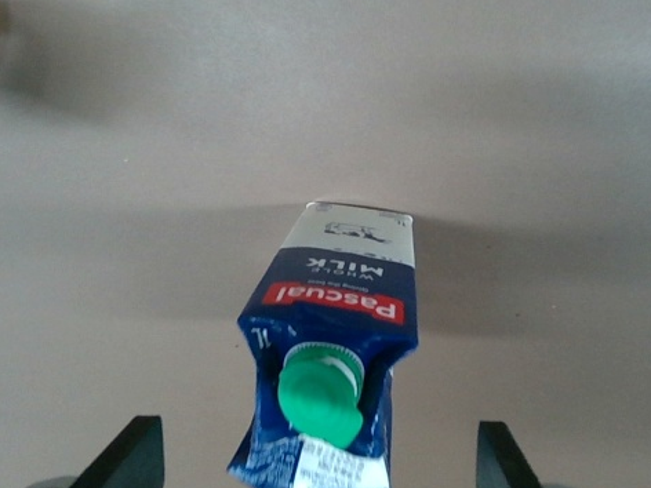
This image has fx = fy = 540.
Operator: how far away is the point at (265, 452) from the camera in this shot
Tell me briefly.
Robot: Its depth is about 7.9 inches.
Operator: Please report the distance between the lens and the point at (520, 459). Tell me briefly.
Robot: The depth is 4.9 inches.
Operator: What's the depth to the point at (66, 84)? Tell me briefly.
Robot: That's 14.7 inches.
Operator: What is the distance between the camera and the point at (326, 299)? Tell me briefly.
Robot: Its depth is about 8.4 inches.
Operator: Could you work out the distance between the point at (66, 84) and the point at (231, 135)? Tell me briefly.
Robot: Looks like 4.6 inches.
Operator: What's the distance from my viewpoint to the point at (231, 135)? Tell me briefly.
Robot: I'd say 14.6 inches.
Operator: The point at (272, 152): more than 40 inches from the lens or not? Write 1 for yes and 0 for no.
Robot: 0
